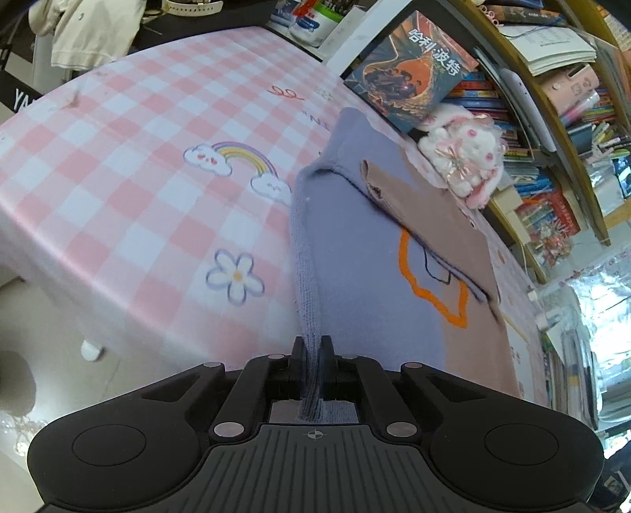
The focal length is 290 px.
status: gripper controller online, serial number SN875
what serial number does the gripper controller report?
the gripper controller reports serial number SN875.
Which object lies further away from the lens, pixel (231, 233) or pixel (549, 348)?
pixel (549, 348)
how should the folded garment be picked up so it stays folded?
support it from underneath, keeping the layers together
Please tell me the depth of the checked cloth at pixel (138, 177) as seen from the camera. Roughly is fine.
about 17 centimetres
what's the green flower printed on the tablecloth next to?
the flower is white, not green; it's near a rainbow
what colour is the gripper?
black
